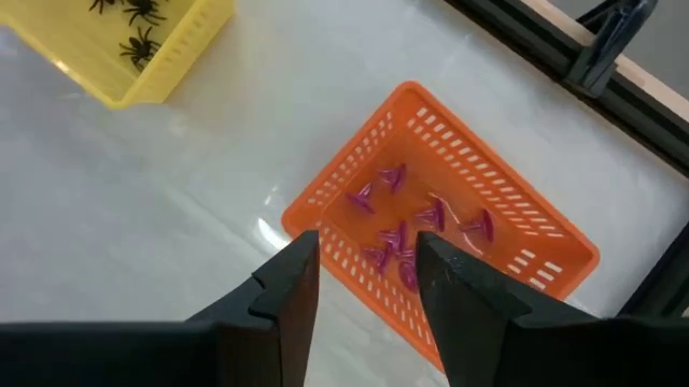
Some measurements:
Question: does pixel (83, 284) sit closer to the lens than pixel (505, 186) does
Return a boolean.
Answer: False

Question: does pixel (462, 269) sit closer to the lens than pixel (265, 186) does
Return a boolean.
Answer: True

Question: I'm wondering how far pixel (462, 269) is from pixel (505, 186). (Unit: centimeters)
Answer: 15.5

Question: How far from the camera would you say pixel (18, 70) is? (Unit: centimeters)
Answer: 25.6

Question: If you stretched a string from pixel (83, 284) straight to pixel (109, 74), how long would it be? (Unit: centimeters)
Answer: 15.6

